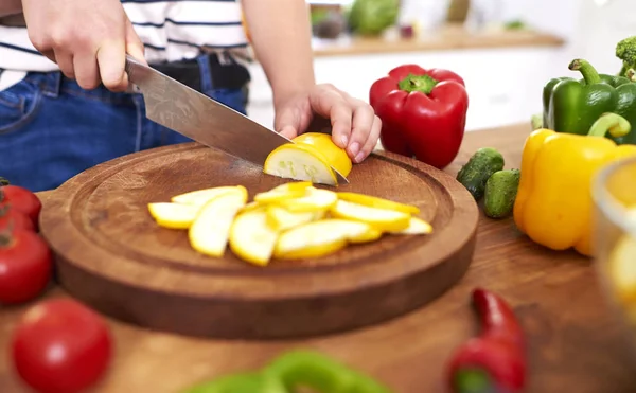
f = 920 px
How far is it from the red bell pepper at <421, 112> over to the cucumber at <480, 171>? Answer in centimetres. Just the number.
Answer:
9.0
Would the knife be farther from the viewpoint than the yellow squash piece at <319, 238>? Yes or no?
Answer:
Yes.
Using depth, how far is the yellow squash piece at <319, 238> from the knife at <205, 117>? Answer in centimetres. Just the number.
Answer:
17.4
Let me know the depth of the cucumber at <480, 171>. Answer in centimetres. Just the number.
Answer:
74.2
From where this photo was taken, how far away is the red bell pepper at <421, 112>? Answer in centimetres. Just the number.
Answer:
80.3
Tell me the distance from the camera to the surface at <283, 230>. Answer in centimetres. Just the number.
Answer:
60.4
